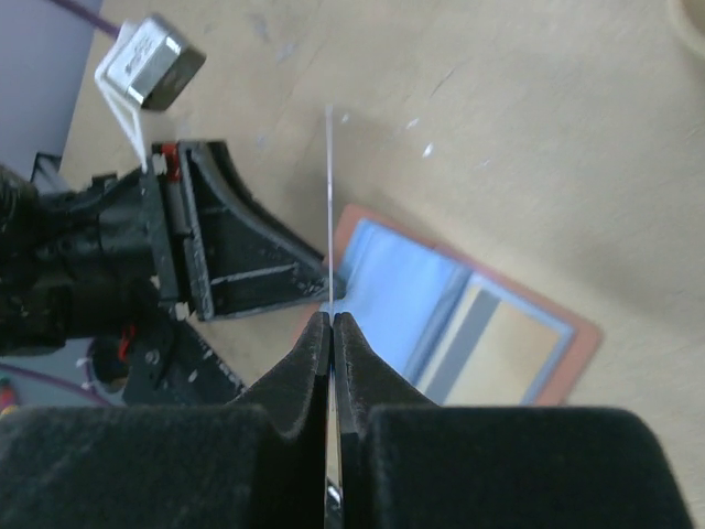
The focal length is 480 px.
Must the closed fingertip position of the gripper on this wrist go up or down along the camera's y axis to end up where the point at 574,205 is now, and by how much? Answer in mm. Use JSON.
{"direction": "up", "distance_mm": 48}

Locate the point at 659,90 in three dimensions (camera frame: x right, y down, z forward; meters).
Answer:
(0.142, -0.081, 0.226)

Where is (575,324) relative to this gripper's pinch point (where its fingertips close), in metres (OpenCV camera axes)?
(0.119, 0.013, 0.095)

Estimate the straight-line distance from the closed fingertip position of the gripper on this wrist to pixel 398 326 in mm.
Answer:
150

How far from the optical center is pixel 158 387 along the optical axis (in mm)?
448

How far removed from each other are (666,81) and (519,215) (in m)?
0.09

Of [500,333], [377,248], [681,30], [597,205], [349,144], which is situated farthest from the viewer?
[349,144]

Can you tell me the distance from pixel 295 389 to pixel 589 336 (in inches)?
7.95

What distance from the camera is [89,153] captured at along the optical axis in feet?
1.83

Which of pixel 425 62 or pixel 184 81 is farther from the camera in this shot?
pixel 425 62

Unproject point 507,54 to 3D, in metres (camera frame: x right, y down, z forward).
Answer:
(0.085, -0.116, 0.268)

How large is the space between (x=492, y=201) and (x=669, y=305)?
0.10 metres

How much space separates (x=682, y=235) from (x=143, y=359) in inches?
17.40

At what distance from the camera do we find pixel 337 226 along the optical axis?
13.17 inches

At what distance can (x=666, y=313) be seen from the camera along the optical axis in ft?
0.73

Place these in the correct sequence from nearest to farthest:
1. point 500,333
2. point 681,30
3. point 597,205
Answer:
point 681,30, point 597,205, point 500,333

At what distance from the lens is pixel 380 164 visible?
31.5cm

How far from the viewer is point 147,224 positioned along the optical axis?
0.843 ft

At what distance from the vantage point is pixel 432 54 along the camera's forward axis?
11.62 inches

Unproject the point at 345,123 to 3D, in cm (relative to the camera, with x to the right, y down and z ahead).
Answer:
(-0.5, -9.7, 33.3)

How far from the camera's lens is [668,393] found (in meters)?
0.22

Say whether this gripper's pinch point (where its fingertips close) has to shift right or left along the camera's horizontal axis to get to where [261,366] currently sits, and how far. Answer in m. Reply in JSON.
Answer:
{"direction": "left", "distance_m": 0.066}

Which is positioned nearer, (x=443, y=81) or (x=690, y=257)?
(x=690, y=257)

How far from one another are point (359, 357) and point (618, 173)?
19.4cm

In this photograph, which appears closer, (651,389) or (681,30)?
(681,30)

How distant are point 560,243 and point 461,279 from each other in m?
0.06

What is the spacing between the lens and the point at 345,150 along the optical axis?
1.091ft
